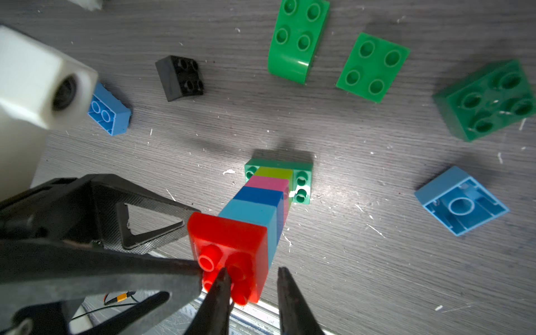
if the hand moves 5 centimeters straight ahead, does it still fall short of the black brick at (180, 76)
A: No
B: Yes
B
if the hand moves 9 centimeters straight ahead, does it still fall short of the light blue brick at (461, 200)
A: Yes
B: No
B
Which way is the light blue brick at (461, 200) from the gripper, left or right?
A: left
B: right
B
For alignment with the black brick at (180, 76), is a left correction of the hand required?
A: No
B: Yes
B
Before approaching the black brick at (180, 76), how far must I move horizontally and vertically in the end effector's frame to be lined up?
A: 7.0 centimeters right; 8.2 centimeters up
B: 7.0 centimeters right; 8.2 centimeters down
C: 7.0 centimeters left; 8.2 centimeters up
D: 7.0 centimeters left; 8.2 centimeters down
C
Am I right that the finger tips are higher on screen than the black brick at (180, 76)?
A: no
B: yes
A
